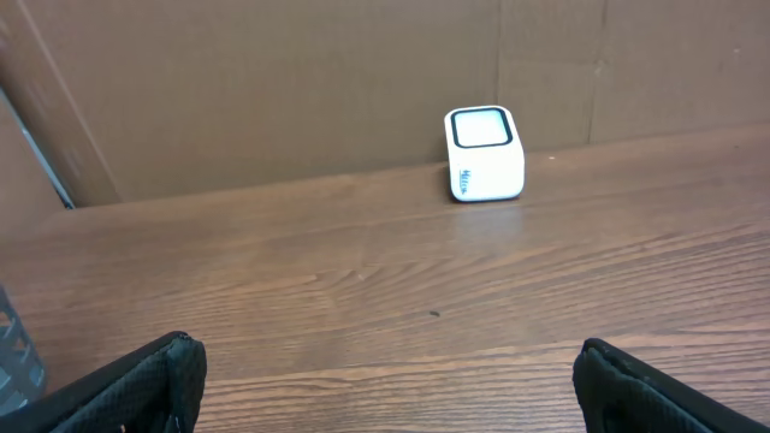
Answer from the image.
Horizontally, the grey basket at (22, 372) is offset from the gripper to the left.
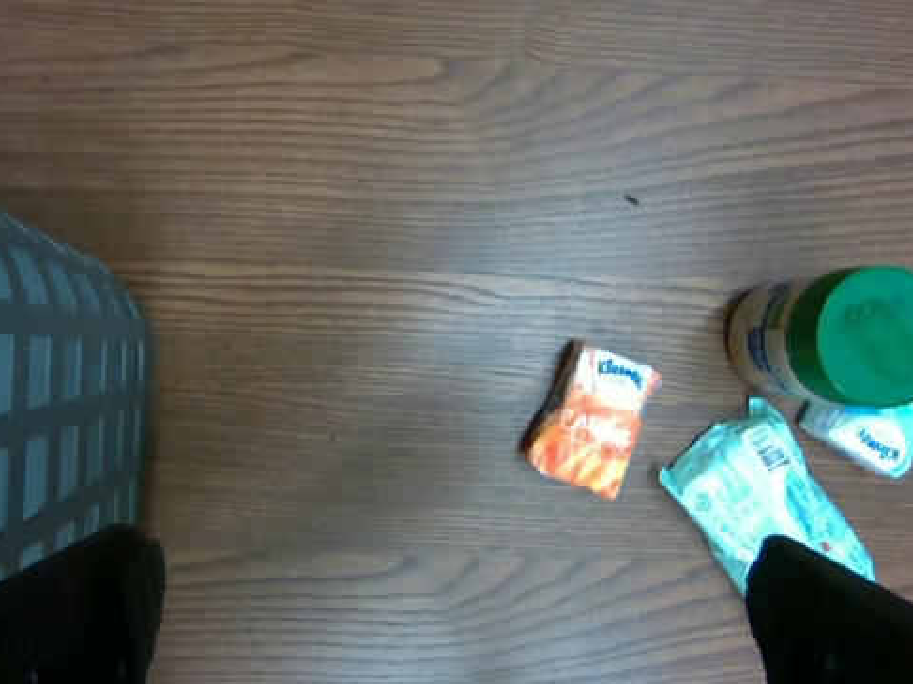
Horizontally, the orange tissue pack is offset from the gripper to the right.
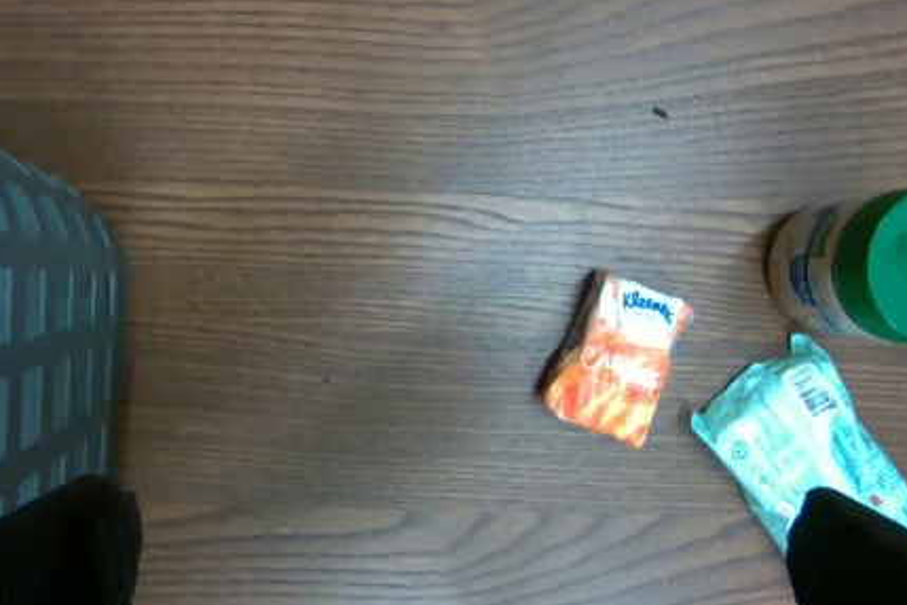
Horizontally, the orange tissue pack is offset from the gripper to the right.
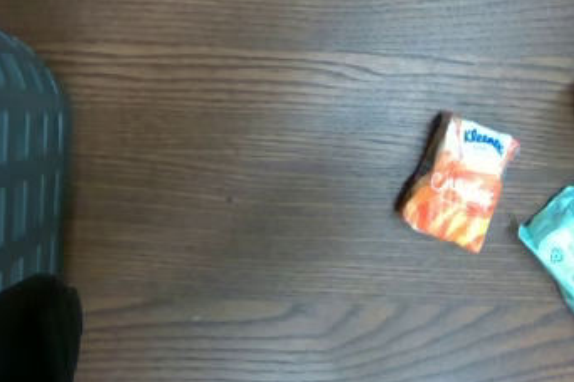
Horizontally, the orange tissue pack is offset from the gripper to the right.
